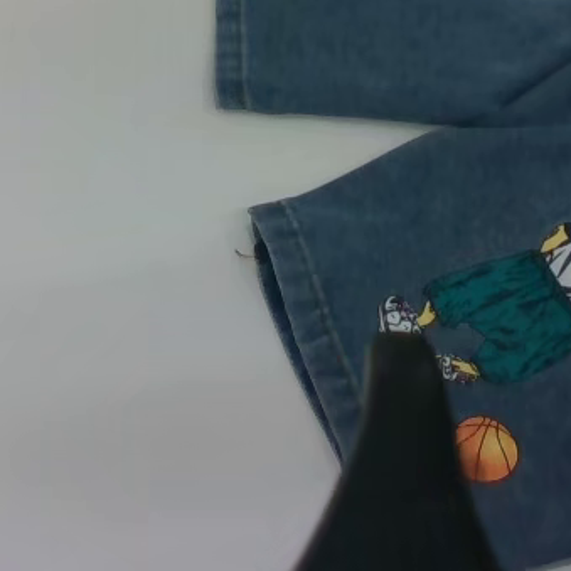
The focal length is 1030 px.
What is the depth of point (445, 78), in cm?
55.6
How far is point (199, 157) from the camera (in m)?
0.535
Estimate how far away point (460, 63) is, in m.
0.563
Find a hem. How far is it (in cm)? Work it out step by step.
Location: (295, 300)
Endpoints: (282, 340), (331, 321)
Apparent size = √((331 - 282)² + (340 - 321)²) = 53 px
Real size ≈ 2.4 cm
Distance = focal length × real size / apparent size = 1030 × 2.4 / 53 = 46.6 cm
